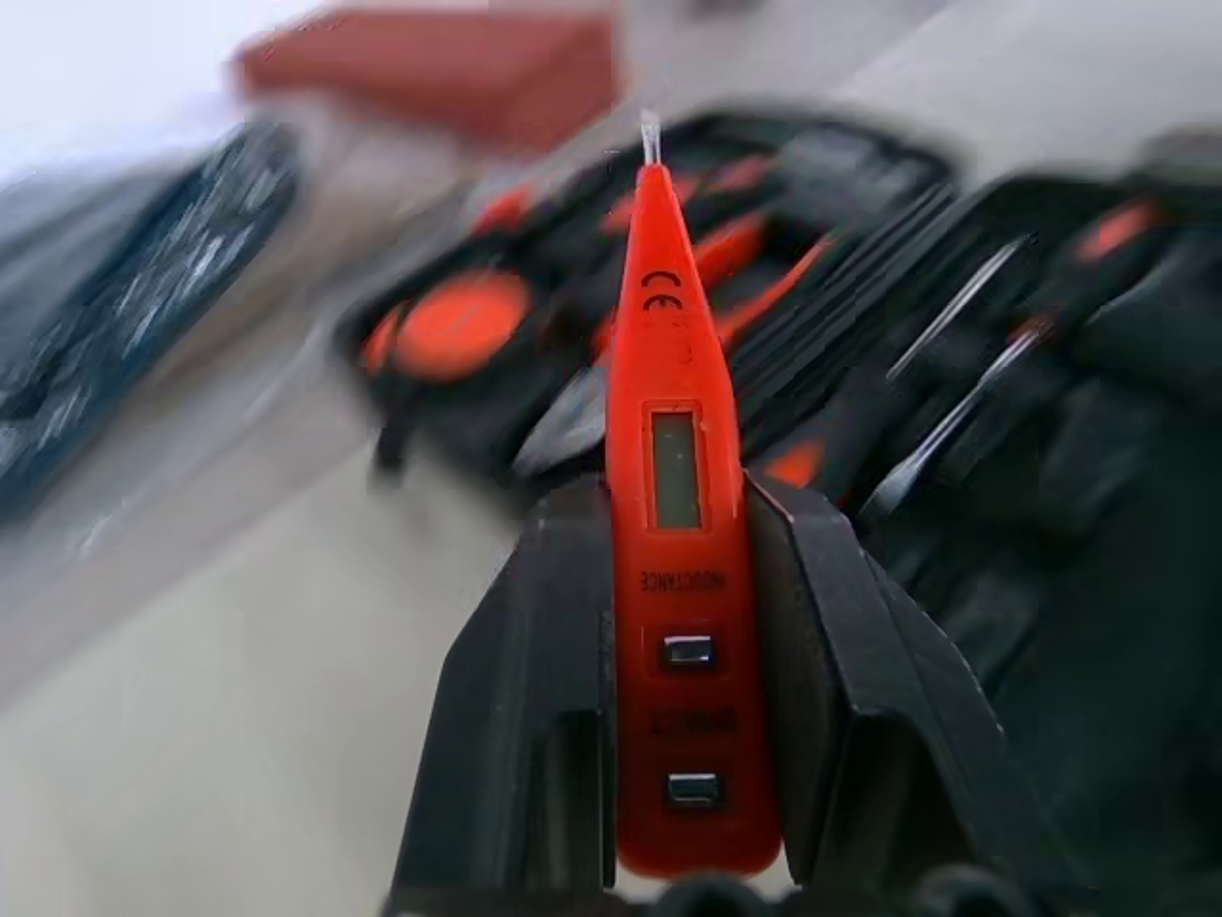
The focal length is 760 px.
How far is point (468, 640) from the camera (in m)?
0.066
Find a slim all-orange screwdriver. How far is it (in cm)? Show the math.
Position in the image: (682, 518)
Endpoints: (612, 500), (744, 496)
Size in pixels = √((744 - 612)² + (500 - 496)²) = 132 px
Real size ≈ 1.5 cm
Depth = focal length × real size / size in pixels = 760 × 1.5 / 132 = 8.6 cm
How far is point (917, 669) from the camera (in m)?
0.061
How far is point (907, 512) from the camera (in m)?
0.190
